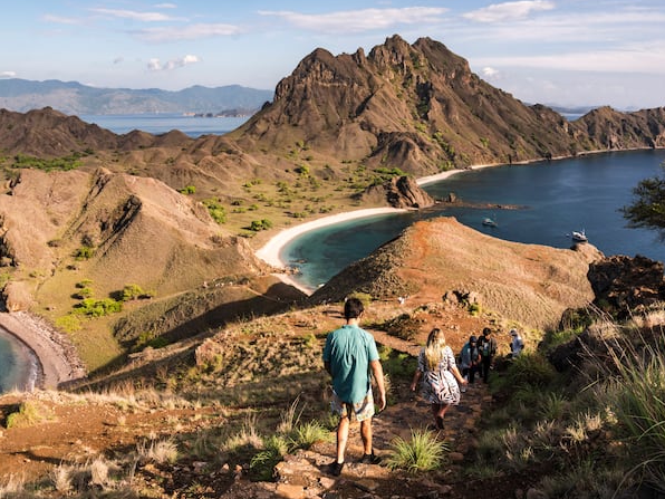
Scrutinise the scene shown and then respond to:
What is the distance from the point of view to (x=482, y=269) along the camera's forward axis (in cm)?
3898

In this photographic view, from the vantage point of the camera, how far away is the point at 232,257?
6545 centimetres

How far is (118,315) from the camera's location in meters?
53.9

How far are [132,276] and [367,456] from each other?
2412 inches

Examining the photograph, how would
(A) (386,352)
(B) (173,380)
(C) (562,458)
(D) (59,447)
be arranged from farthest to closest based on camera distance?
(B) (173,380), (A) (386,352), (D) (59,447), (C) (562,458)

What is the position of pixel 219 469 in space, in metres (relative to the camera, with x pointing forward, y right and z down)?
(8.10, -1.82, 3.56)

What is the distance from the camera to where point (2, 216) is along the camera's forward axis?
6856cm

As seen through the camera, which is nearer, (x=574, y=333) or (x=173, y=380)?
(x=574, y=333)

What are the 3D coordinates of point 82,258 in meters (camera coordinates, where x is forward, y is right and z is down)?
(66.35, -32.62, 1.20)

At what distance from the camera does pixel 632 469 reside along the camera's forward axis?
13.5 feet

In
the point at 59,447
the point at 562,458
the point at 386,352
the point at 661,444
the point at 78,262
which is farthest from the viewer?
the point at 78,262

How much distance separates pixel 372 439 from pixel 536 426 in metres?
2.71

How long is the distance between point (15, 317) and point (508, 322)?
53.0 metres

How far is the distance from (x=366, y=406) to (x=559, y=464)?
279 centimetres

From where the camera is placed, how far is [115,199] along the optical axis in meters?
74.4

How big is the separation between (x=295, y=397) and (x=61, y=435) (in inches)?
229

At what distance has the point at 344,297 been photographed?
33952 millimetres

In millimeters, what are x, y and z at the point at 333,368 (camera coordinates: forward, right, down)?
(7604, 19, 1839)

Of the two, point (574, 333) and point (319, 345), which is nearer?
point (574, 333)

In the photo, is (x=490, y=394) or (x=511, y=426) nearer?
(x=511, y=426)

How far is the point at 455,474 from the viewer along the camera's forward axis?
7.33 metres

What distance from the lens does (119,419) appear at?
13.0 meters

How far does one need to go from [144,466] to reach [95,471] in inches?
32.0
